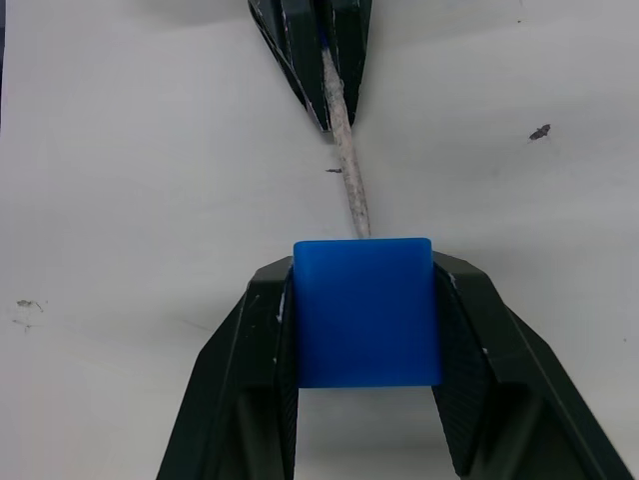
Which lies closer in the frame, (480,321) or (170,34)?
(480,321)

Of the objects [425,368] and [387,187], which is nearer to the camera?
[425,368]

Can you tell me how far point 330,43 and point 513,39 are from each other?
58 millimetres

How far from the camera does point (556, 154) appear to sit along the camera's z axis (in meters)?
0.11

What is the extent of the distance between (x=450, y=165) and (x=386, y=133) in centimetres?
2.0

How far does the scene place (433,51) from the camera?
0.386 ft

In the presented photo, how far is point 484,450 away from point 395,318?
0.03 meters

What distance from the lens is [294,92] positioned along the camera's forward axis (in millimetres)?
112

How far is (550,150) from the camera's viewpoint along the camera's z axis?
113 millimetres

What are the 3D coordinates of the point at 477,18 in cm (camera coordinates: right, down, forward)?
(4.9, -6.8, 12.0)

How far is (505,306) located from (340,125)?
64 mm

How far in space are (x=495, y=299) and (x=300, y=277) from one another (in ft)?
0.12

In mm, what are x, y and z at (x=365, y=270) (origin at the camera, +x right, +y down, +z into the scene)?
(9, 7, 80)

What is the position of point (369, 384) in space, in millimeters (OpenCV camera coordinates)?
(10, 28, 76)

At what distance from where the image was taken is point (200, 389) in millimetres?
61

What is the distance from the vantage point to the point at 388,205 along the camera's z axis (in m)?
0.11

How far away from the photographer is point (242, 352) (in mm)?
63

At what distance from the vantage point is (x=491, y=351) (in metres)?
0.06

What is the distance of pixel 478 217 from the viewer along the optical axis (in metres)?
0.11

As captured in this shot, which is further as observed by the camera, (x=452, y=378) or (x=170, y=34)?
(x=170, y=34)
